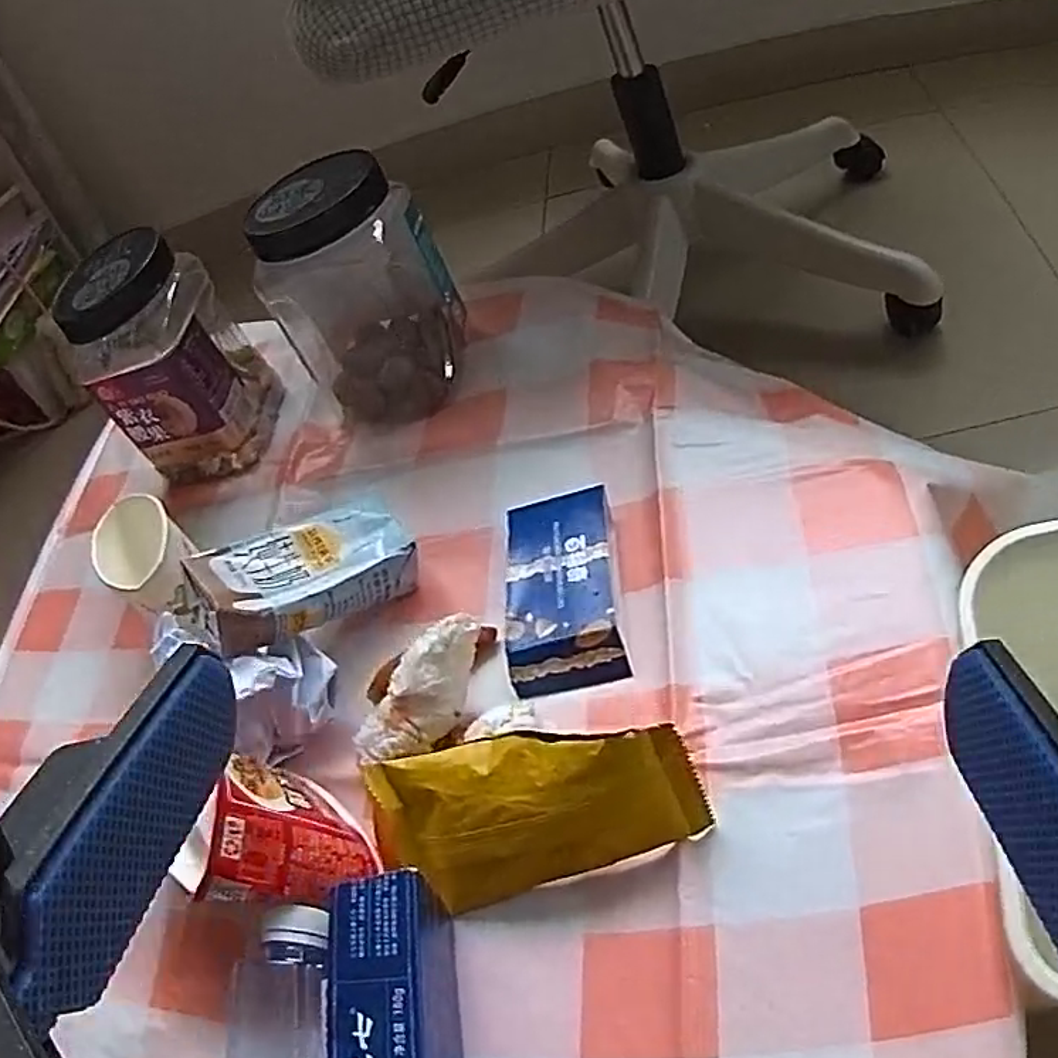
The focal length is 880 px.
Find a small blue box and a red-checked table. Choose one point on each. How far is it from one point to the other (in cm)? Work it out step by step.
Small blue box: at (568, 593), depth ~ 41.7 cm
Red-checked table: at (823, 990), depth ~ 26.9 cm
Gap in the image plane ~ 16.3 cm
Depth gap = 41.7 - 26.9 = 14.8 cm
Straight-line distance = sqrt(gap in the image plane**2 + depth gap**2) = sqrt(16.3**2 + 14.8**2) = 22.0 cm
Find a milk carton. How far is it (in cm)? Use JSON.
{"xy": [312, 572], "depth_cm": 43.8}
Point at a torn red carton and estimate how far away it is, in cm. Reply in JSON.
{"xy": [270, 848], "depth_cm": 30.9}
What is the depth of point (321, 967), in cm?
28.7
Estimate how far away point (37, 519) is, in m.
1.135
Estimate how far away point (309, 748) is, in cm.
41.3
